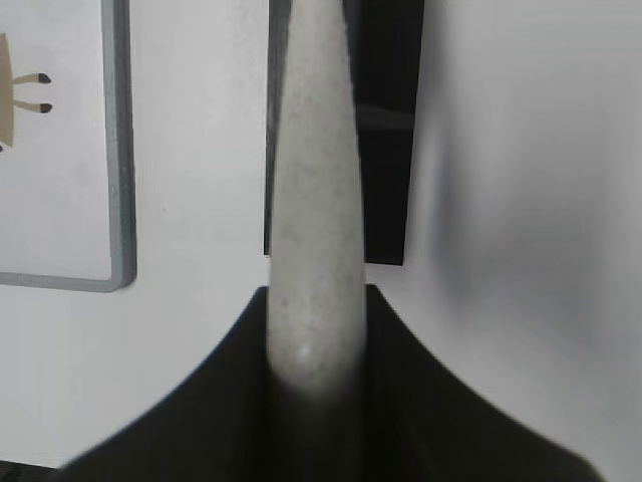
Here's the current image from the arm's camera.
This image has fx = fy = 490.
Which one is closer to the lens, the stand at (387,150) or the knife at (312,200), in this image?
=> knife
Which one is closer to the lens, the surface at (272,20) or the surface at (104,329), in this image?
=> surface at (272,20)
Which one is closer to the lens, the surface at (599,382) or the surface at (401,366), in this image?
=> surface at (401,366)
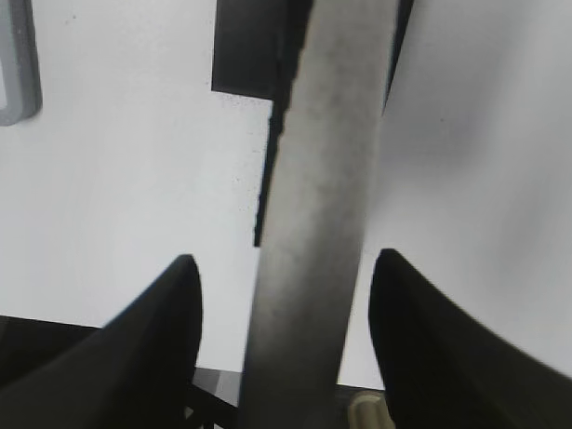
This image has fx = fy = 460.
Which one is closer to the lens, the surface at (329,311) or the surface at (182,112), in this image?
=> surface at (329,311)
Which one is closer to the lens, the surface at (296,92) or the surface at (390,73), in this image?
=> surface at (296,92)
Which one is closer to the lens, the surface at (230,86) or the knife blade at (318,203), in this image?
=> knife blade at (318,203)
